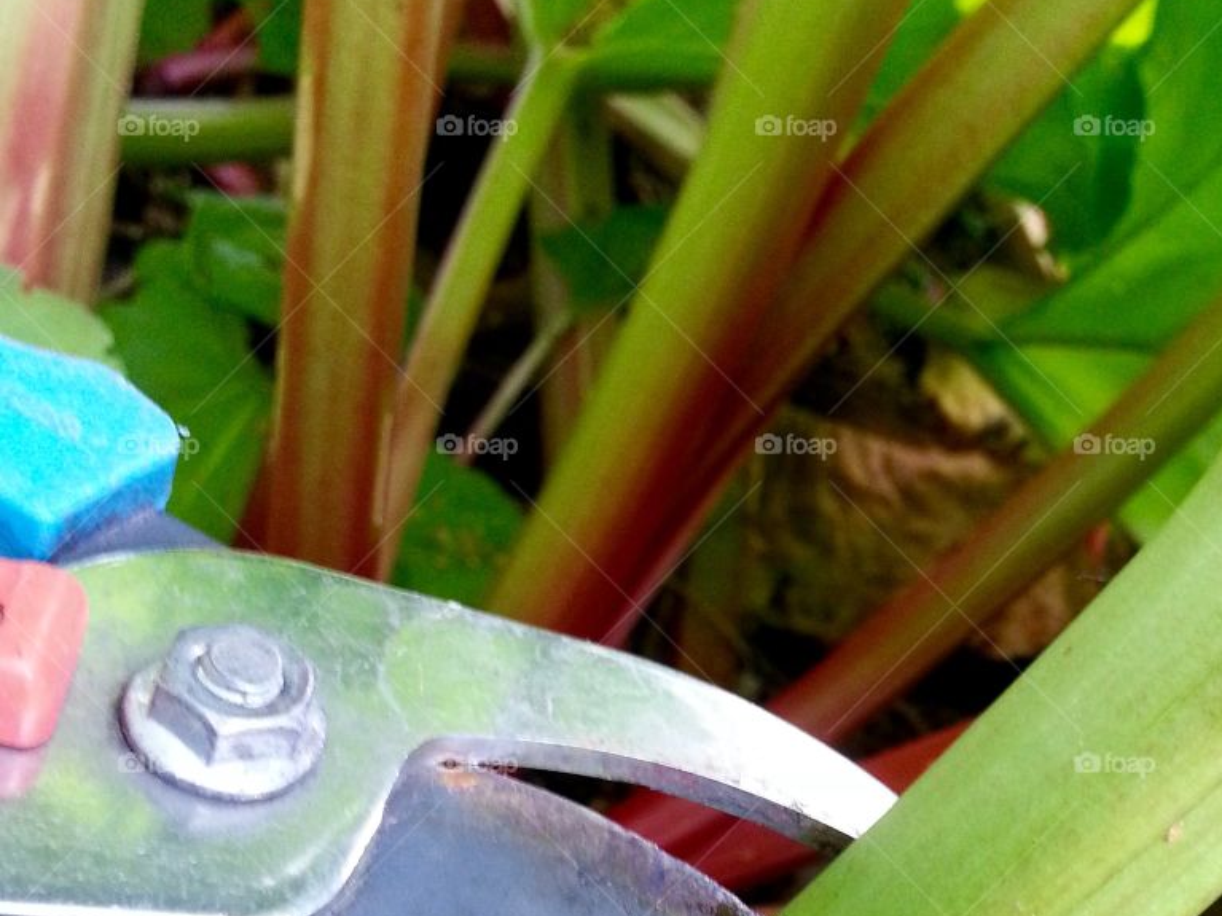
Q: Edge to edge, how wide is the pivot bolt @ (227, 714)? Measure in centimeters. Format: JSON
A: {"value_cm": 1.5}
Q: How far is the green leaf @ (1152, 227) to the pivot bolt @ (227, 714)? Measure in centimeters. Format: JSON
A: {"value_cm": 16.0}
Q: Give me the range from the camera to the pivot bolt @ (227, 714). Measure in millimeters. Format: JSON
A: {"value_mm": 221}
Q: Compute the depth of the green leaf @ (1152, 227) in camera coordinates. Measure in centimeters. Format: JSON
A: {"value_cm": 34.4}
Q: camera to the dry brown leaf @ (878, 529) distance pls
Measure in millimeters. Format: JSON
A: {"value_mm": 403}
